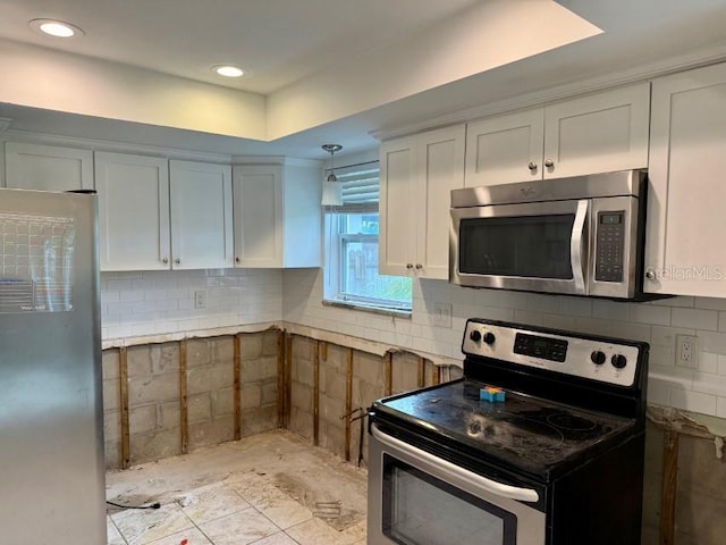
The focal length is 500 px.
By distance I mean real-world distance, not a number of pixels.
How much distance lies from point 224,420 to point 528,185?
2.90m

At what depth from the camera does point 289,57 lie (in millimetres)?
2344

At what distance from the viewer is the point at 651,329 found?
191cm

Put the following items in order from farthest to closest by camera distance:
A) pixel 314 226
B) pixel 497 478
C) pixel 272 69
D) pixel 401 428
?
pixel 314 226
pixel 272 69
pixel 401 428
pixel 497 478

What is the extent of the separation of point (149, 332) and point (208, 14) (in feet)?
7.36

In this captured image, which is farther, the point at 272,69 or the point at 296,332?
the point at 296,332

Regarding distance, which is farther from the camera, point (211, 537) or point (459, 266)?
point (211, 537)

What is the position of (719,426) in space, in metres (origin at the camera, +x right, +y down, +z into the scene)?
(1.25, 0.54, 1.75)

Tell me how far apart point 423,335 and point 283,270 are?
1592 mm

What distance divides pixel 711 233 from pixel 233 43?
197 cm

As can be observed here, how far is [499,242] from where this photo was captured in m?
1.99

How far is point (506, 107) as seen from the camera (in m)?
2.05

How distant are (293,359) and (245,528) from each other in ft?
4.79

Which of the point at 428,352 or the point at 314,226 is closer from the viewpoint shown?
the point at 428,352

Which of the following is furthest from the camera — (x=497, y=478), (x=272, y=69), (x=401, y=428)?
(x=272, y=69)

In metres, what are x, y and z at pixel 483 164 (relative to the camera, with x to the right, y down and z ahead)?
(0.52, -0.47, 2.15)

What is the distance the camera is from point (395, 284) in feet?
10.5

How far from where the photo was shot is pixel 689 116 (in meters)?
1.55

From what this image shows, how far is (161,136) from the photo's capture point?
112 inches

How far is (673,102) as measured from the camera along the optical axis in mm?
1583

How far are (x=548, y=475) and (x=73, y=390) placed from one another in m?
1.86

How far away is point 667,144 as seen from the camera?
1.60 meters

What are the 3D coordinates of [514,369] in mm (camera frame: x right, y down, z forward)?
(650, 416, 2137)
